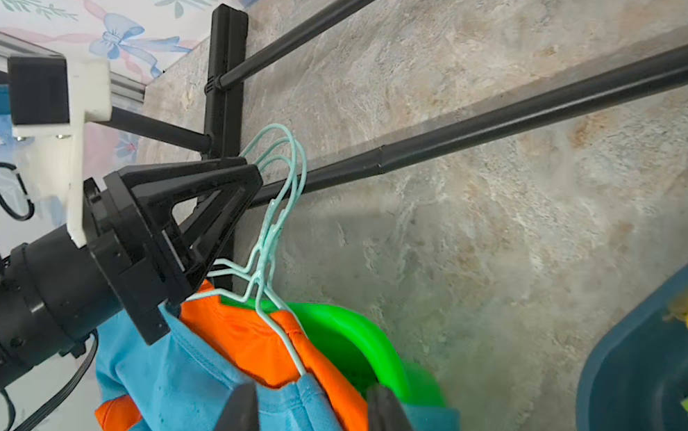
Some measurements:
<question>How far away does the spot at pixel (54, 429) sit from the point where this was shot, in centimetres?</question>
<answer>76.0 centimetres.</answer>
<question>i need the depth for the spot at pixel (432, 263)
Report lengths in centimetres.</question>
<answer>36.7 centimetres.</answer>
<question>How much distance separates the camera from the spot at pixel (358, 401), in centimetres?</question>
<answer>26.1 centimetres.</answer>
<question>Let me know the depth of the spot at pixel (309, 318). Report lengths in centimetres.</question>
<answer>30.9 centimetres.</answer>
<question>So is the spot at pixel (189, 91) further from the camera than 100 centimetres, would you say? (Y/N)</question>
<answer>N.</answer>
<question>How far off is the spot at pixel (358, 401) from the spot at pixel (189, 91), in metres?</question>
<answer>0.576 metres.</answer>
